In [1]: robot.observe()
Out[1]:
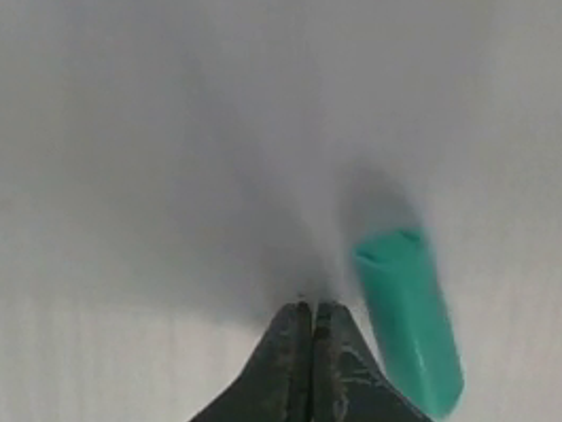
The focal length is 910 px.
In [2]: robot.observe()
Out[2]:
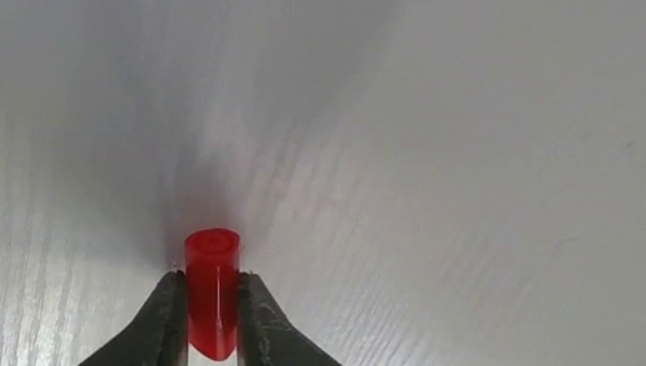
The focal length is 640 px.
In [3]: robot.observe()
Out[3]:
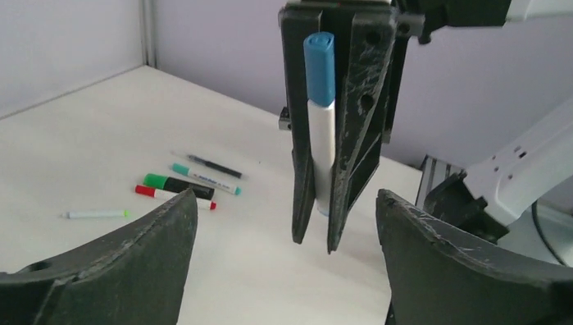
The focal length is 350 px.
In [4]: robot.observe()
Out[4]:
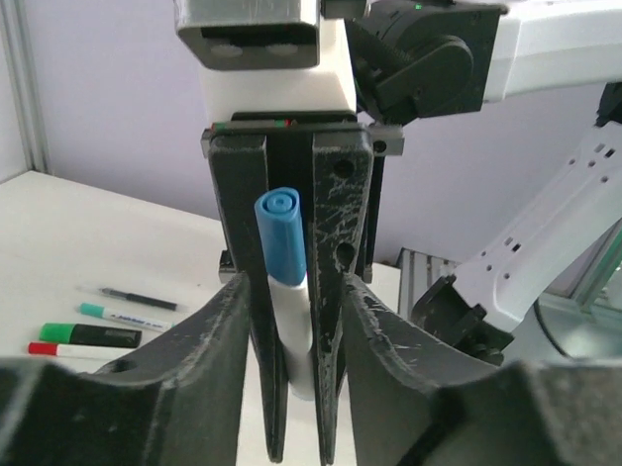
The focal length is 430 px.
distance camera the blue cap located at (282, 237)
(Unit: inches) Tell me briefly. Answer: Maybe 5 in.
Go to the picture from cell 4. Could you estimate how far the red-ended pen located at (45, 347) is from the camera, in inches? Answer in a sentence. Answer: The red-ended pen located at (45, 347) sits about 18 in away.
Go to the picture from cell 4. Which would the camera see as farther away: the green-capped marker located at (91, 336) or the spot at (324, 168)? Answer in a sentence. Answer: The green-capped marker located at (91, 336) is more distant.
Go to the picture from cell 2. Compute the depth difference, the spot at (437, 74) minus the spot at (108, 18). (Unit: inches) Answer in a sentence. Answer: The spot at (437, 74) sits 1 in further back.
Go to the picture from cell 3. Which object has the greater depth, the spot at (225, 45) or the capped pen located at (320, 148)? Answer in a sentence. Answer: The spot at (225, 45) is farther.
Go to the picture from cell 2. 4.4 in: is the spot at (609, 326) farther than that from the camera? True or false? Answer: true
